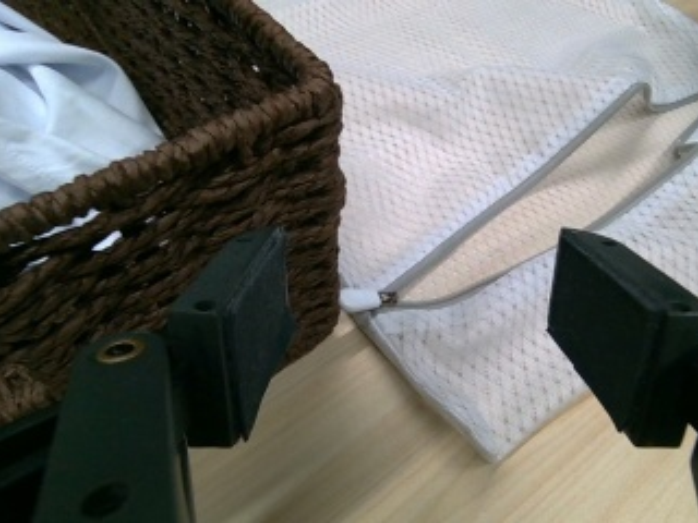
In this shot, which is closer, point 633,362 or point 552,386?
point 633,362

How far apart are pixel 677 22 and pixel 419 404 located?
37.9 cm

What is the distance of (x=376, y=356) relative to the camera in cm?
19.9

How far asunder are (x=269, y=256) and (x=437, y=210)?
0.536ft

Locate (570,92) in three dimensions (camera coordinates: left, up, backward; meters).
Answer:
(-0.123, 0.094, -0.252)

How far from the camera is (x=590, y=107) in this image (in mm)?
246

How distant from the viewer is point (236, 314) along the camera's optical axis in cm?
7.5

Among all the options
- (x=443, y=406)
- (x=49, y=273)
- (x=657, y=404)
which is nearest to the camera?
(x=657, y=404)

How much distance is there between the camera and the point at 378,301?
198mm

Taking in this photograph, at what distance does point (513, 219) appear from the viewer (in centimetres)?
24.1

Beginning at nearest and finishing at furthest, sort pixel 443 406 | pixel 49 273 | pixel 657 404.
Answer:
1. pixel 657 404
2. pixel 49 273
3. pixel 443 406

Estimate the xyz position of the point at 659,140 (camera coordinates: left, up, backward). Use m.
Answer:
(-0.197, 0.077, -0.282)

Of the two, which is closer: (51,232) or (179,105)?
(51,232)

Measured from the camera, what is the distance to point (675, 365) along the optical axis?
69 millimetres

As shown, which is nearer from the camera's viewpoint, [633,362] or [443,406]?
[633,362]

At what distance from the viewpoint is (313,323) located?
0.599ft

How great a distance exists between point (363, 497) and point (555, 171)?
200 millimetres

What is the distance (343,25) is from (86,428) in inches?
13.41

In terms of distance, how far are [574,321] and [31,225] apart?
0.10 m

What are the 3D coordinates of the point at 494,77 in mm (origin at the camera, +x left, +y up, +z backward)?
(-84, 106, -266)

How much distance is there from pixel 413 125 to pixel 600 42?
0.614ft

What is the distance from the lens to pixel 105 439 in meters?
0.06

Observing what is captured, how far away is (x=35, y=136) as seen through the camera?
0.637ft
